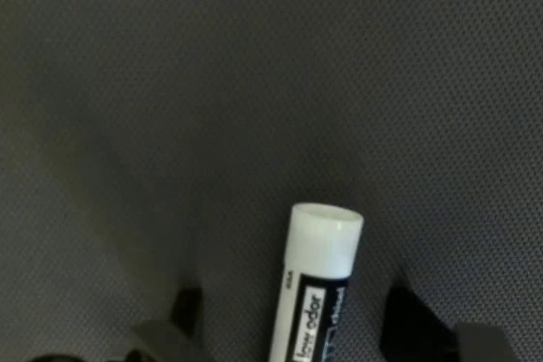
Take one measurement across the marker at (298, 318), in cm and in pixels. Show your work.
Real size ≈ 1.7 cm
Endpoints: (276, 314), (337, 327)
Size in pixels = sqrt((337 - 276)^2 + (327 - 314)^2) = 62 px
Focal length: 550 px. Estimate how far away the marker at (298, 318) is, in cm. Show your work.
Depth = focal length * real size / size in pixels = 550 * 1.7 / 62 = 15.1 cm
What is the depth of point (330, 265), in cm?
14.3
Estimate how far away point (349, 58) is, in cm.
14.9
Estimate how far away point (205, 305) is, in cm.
16.5
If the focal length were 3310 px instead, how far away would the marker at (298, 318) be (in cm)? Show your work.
Depth = focal length * real size / size in pixels = 3310 * 1.7 / 62 = 90.8 cm
